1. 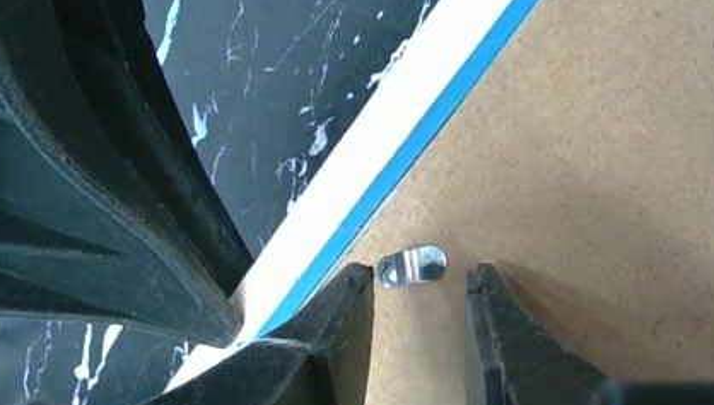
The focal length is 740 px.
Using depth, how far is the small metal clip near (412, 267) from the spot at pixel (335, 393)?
approx 5.5 cm

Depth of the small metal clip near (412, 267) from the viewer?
It's 16.5 cm away.

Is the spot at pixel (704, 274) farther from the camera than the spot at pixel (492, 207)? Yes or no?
no

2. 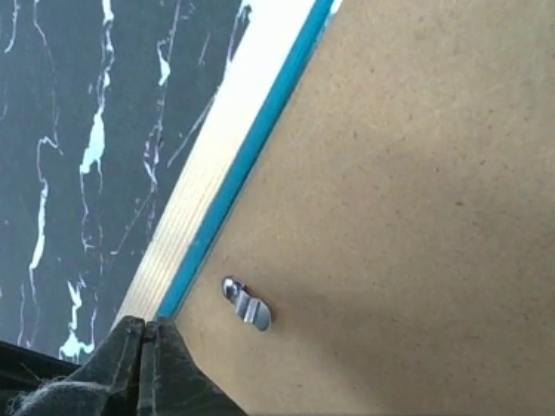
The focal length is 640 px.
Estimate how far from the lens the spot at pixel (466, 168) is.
I'd estimate 13.2 cm.

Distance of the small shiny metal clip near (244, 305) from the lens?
17.8 cm.

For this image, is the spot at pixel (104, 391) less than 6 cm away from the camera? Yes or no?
no

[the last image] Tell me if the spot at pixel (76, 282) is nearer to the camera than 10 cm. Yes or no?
no

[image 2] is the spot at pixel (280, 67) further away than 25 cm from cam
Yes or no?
no

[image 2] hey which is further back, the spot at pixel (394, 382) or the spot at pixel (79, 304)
Looks like the spot at pixel (79, 304).

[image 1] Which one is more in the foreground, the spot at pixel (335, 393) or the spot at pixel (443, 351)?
The spot at pixel (335, 393).

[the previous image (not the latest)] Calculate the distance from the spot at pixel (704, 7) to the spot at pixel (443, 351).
Straight line: 8.8 cm.

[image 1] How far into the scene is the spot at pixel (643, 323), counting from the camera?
That's 12.6 cm.

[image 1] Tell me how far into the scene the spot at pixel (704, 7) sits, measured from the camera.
The spot at pixel (704, 7) sits about 11.6 cm away.

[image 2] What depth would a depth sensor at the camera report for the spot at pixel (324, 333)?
Estimated at 16.2 cm.

